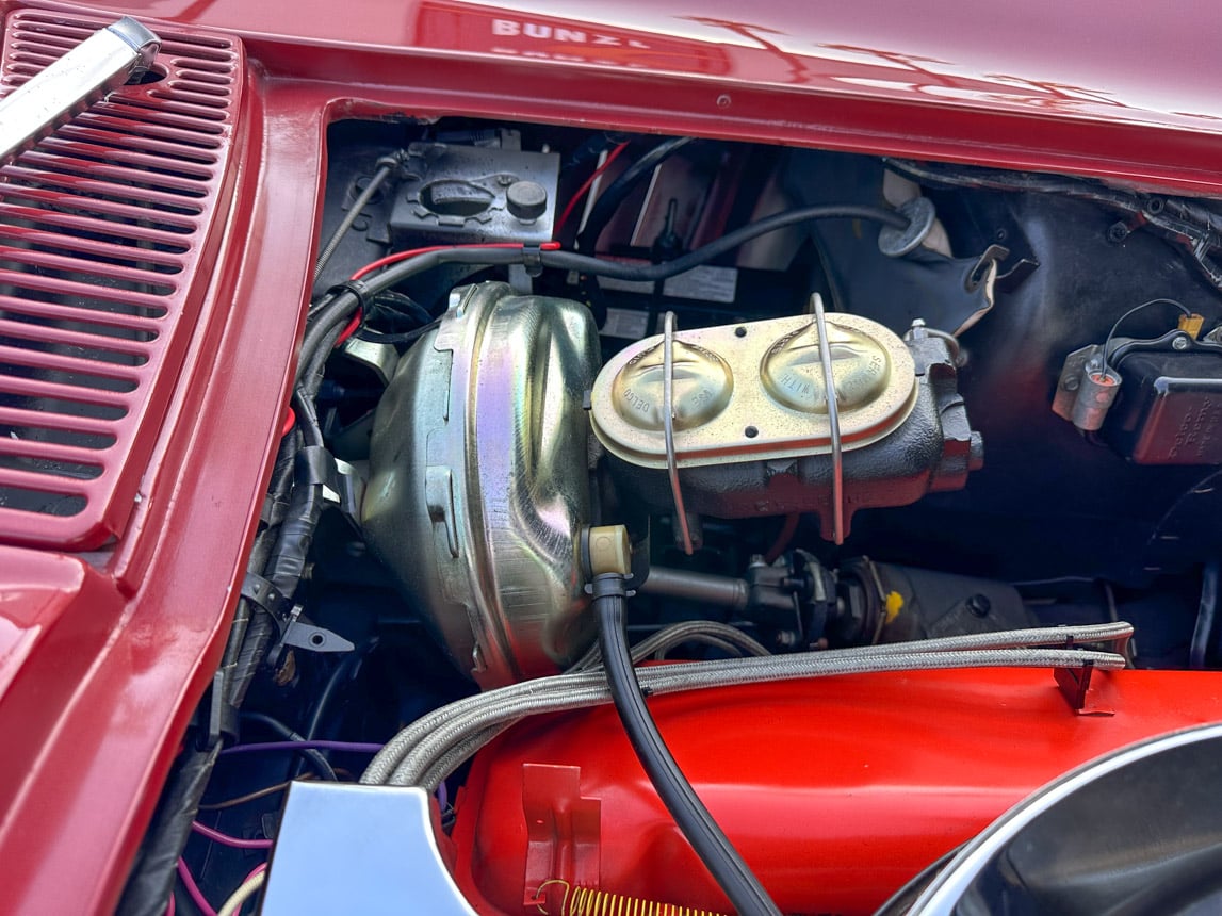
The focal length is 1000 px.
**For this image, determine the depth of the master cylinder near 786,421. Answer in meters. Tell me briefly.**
The master cylinder near 786,421 sits about 0.515 metres away.

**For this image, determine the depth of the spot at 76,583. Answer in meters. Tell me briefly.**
The spot at 76,583 sits about 0.374 metres away.

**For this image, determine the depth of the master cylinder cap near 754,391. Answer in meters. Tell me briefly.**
The master cylinder cap near 754,391 sits about 0.528 metres away.

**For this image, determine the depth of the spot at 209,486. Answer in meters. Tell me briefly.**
The spot at 209,486 sits about 0.439 metres away.

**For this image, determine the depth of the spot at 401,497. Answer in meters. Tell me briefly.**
The spot at 401,497 sits about 0.518 metres away.

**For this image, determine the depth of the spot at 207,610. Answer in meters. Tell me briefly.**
The spot at 207,610 sits about 0.412 metres away.

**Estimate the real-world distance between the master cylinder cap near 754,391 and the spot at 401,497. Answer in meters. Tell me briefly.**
Looks like 0.194 metres.

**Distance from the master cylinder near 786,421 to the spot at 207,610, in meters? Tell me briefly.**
Approximately 0.289 metres.

